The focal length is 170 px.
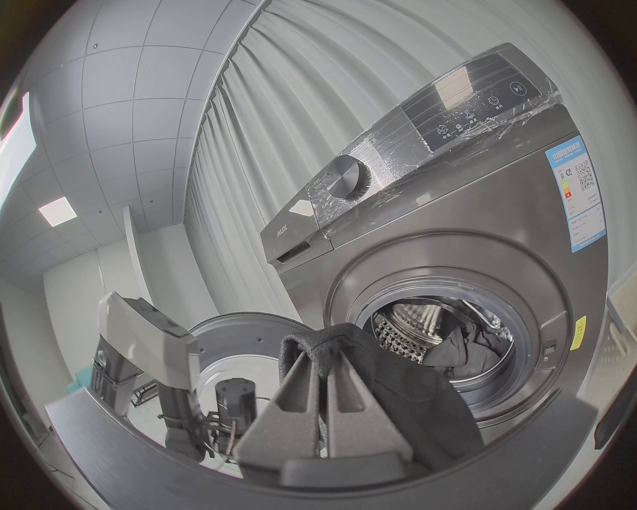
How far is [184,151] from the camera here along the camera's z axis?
1977 mm

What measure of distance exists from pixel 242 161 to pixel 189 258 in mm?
3196

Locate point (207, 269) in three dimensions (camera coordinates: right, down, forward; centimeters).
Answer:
(-218.2, 29.5, 300.3)

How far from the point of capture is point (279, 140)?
960 mm

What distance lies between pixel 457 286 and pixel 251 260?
62.98 inches

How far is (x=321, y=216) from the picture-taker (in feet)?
0.906

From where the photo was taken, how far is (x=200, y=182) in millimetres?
2135

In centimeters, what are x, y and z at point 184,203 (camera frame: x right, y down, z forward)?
(-292.3, -111.7, 306.1)

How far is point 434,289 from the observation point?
20.3 cm

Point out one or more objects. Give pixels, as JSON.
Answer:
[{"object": "garment", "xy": [418, 405]}]

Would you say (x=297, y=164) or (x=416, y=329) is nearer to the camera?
(x=416, y=329)

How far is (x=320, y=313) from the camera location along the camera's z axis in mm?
383

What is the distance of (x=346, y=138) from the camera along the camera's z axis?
71.3 cm

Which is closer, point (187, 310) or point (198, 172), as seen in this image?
point (198, 172)

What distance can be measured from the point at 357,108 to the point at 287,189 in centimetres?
60.2

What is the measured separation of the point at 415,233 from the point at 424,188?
56 mm

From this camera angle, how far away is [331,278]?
31.9 cm

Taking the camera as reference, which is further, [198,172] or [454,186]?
[198,172]
